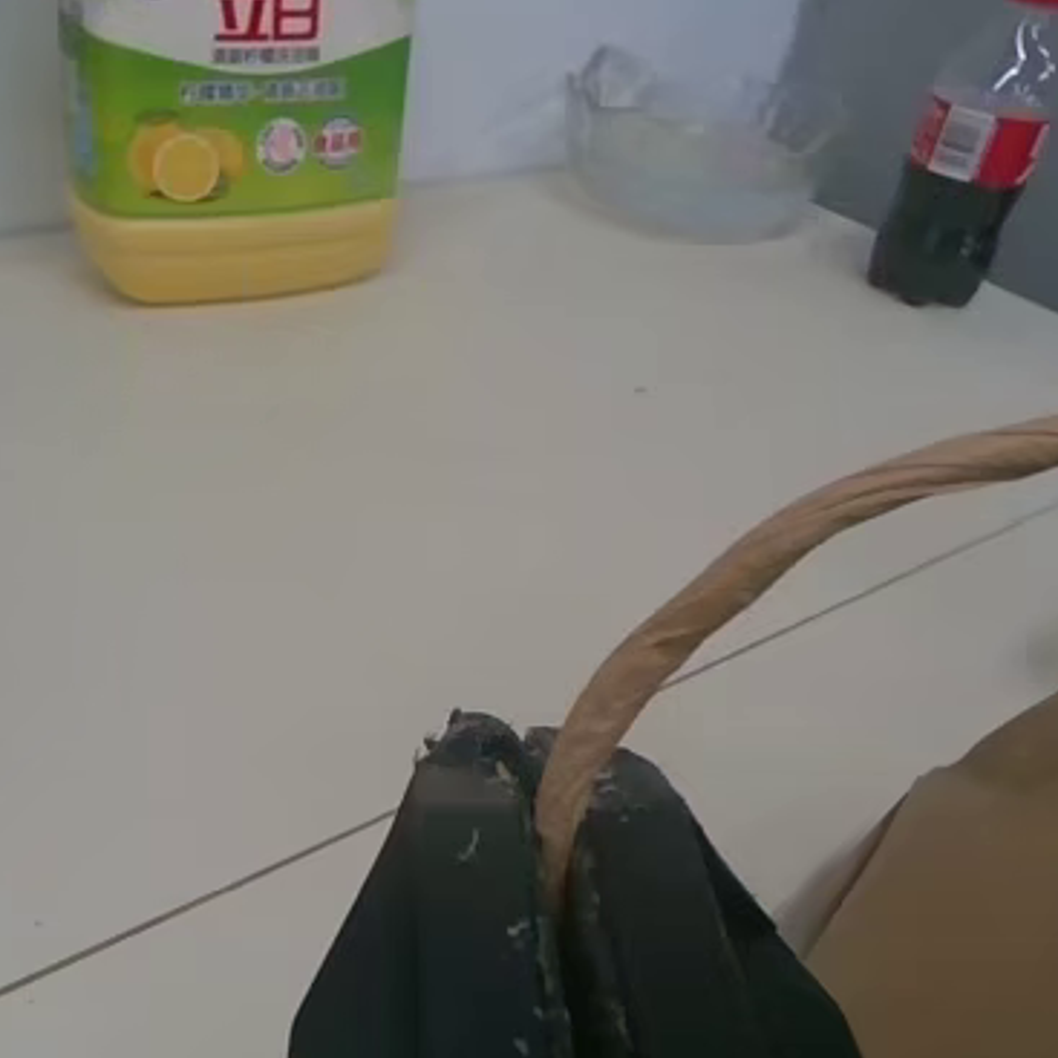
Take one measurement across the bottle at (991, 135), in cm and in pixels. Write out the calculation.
Real span ≈ 5.8 cm
Endpoints: (925, 109), (1037, 154)
Span in pixels = sqrt((1037 - 925)^2 + (154 - 109)^2) = 121 px
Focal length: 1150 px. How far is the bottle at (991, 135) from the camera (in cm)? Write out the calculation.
Depth = focal length * real span / span in pixels = 1150 * 5.8 / 121 = 55.1 cm
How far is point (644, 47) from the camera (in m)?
0.704
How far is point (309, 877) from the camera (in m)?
0.269
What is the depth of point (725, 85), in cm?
74.2
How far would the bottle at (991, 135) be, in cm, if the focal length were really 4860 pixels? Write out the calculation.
Depth = focal length * real span / span in pixels = 4860 * 5.8 / 121 = 233.0 cm
